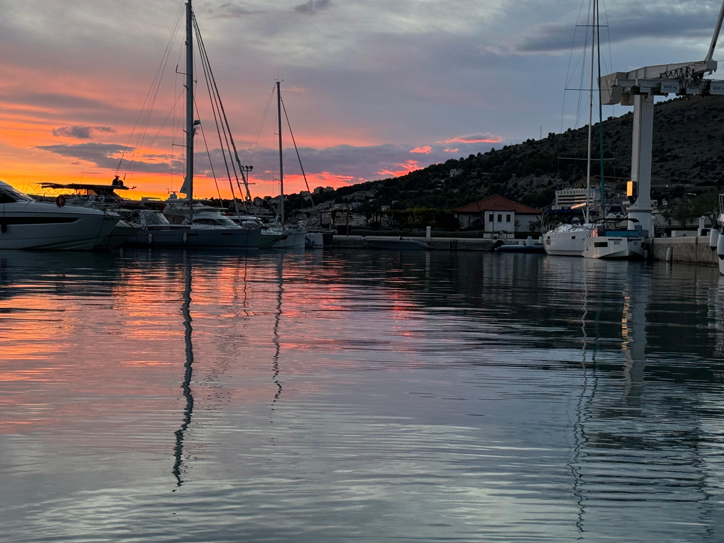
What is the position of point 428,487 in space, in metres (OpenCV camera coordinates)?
(0.31, 0.99, 4.09)

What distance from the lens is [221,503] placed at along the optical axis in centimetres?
377

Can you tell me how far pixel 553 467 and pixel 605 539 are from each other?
1073 mm

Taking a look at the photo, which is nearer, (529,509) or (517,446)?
(529,509)

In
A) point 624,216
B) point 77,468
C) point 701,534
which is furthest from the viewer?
point 624,216

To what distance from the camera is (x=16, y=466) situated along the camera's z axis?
14.1 ft

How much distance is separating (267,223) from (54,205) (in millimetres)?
24404

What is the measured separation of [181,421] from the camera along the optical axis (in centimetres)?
536

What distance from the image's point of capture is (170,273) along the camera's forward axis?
23205 millimetres

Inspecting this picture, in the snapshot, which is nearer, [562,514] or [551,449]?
[562,514]

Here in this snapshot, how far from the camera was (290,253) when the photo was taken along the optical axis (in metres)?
47.8

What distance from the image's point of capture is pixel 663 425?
18.3 feet

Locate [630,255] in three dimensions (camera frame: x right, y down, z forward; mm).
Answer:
(13543, -773, 45664)

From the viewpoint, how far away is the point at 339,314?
42.3 feet

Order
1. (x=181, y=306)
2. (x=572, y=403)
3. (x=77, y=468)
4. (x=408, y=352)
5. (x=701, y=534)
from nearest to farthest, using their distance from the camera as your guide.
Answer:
1. (x=701, y=534)
2. (x=77, y=468)
3. (x=572, y=403)
4. (x=408, y=352)
5. (x=181, y=306)

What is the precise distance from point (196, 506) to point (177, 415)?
1.86 metres

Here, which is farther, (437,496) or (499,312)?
(499,312)

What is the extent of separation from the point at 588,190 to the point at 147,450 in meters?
53.1

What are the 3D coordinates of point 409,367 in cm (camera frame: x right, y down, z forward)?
(41, 83, 780)

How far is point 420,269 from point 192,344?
23.2m

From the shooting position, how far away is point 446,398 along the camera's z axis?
6.33 metres

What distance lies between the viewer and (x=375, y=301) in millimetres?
15444

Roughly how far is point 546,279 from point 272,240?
26.6m
